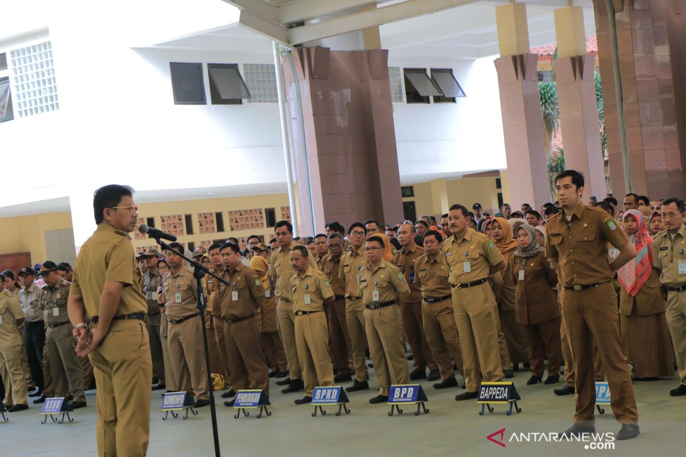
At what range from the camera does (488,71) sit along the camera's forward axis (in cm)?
2722

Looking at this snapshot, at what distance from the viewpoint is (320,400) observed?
817 centimetres

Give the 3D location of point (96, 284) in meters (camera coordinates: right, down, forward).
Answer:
(-1.47, 0.33, 5.05)

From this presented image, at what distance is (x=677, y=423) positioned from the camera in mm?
6098

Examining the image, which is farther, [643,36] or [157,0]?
[157,0]

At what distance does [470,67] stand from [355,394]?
63.5ft

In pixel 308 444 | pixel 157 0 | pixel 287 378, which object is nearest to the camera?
pixel 308 444

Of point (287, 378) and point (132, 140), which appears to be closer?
point (287, 378)

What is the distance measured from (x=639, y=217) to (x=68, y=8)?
49.9 feet

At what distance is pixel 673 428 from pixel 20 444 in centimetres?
625

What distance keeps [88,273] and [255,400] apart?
379cm

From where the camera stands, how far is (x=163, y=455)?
722 cm

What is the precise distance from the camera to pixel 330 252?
10.7 meters

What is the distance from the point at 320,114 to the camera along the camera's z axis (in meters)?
16.0

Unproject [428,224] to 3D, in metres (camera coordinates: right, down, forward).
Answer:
(1.28, -0.06, 12.69)

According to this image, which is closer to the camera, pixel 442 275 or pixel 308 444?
pixel 308 444

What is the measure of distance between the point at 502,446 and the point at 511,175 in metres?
14.5

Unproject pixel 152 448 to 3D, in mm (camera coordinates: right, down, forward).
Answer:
(-1699, 1970, 7586)

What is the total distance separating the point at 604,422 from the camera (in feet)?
20.4

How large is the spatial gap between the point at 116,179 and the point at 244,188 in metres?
3.84

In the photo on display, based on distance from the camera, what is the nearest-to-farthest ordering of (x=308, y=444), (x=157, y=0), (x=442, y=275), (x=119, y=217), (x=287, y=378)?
(x=119, y=217) < (x=308, y=444) < (x=442, y=275) < (x=287, y=378) < (x=157, y=0)

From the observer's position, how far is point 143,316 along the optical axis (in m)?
5.15

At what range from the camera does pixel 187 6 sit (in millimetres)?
18625
